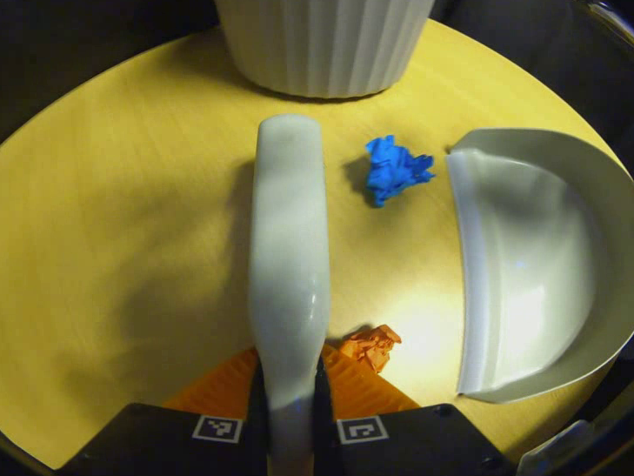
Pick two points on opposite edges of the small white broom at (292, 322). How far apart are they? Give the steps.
Physical size ≈ 3.5 cm
Edges: (250, 322), (328, 322)
Size in pixels = 328 − 250 = 78 px
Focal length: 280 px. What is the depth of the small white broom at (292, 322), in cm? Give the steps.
Depth = focal length × physical size / size in pixels = 280 × 3.5 / 78 = 12.6 cm
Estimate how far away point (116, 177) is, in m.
0.189
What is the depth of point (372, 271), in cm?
15.3
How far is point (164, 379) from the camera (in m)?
0.131
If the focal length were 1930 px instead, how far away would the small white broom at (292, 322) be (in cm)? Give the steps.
Depth = focal length × physical size / size in pixels = 1930 × 3.5 / 78 = 86.6 cm
